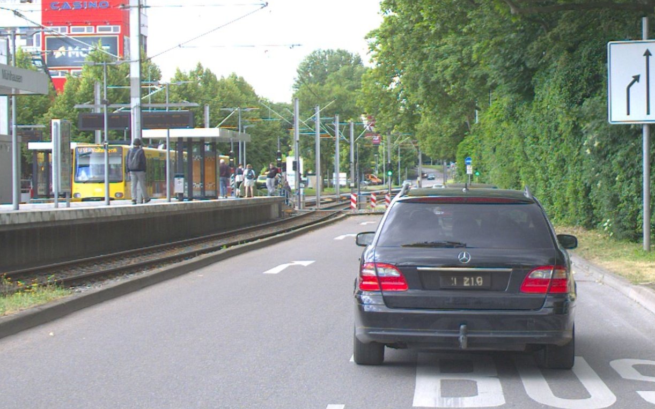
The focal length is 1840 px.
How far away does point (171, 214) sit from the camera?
5231cm

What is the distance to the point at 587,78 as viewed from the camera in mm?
47834

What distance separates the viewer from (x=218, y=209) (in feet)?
203

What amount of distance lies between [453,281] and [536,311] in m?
0.67

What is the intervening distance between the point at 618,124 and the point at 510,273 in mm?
25758

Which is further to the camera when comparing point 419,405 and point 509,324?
point 509,324

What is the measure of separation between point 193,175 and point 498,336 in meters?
54.6

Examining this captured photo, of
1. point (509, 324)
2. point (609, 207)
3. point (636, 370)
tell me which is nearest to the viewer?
point (509, 324)

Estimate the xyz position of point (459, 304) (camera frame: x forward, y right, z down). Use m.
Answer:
(13.39, 0.96, 0.73)

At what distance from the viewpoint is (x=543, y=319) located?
534 inches

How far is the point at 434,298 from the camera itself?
44.7 ft

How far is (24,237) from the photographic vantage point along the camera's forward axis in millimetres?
35888

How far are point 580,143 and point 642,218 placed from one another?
9.04m

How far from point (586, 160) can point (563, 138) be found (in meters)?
3.97

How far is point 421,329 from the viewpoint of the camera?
13473 mm

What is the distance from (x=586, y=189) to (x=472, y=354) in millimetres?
35406

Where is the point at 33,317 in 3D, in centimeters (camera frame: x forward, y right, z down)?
(1845, -293, 112)

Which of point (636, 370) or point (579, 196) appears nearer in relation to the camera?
point (636, 370)

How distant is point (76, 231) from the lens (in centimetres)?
4022

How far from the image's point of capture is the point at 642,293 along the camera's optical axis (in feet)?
80.4

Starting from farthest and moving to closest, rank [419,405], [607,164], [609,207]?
[609,207] → [607,164] → [419,405]

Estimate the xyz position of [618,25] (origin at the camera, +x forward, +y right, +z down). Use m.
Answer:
(42.77, 6.79, -4.15)
